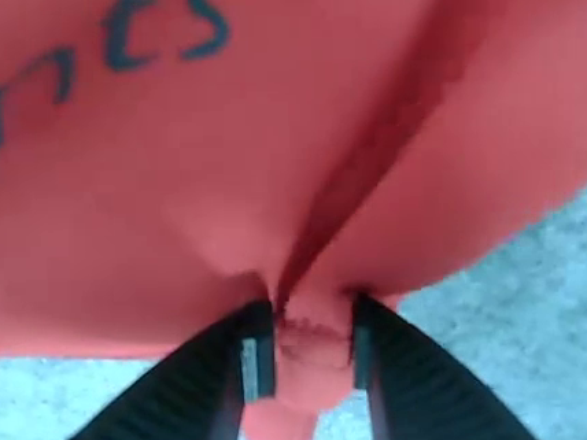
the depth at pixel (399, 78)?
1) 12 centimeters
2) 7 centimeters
1
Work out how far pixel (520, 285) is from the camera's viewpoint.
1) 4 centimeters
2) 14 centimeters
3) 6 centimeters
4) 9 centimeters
2
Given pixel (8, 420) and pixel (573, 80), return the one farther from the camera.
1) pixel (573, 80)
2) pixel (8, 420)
2
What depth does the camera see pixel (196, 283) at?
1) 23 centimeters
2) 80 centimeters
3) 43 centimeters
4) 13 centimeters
4
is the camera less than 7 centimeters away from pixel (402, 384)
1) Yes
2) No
2
